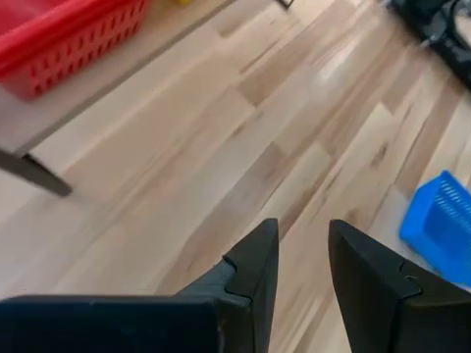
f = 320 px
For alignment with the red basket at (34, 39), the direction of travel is left.
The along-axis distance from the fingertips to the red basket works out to 1.8 inches.
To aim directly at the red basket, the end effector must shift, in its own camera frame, up.
